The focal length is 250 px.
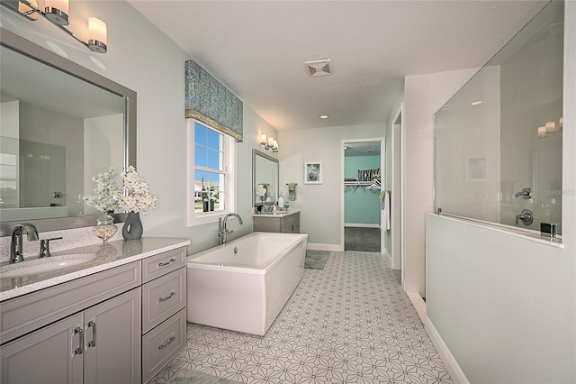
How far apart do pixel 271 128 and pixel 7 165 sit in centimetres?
408

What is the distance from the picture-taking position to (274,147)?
191 inches

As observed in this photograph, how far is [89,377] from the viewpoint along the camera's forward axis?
110cm

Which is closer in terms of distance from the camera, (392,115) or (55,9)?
(55,9)

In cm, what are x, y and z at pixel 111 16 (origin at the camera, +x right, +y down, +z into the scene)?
(-121, -120, 171)

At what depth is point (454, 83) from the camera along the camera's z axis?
289 centimetres

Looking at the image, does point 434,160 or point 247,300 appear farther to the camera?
point 434,160

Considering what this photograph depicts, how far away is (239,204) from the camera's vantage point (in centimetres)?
368

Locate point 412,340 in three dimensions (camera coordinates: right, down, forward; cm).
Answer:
(100, 119, 201)

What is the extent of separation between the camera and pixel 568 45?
827 millimetres

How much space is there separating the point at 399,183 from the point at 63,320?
395 cm

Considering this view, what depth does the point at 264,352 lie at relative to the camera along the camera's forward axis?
1.85m

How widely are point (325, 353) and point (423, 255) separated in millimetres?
1791

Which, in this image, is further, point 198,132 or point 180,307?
point 198,132

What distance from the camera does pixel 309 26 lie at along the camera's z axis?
6.69 ft

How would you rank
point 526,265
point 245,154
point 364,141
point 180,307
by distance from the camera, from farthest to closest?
point 364,141 > point 245,154 > point 180,307 > point 526,265

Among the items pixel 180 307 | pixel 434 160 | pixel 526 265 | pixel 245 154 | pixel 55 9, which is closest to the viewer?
pixel 526 265

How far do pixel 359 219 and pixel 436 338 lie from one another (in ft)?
22.3

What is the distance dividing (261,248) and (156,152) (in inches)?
76.7

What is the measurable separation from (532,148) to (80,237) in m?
2.58

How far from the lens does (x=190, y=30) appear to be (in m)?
2.11

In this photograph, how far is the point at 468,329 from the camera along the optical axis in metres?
1.45

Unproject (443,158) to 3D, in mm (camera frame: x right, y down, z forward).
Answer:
(1457, -317, 2346)
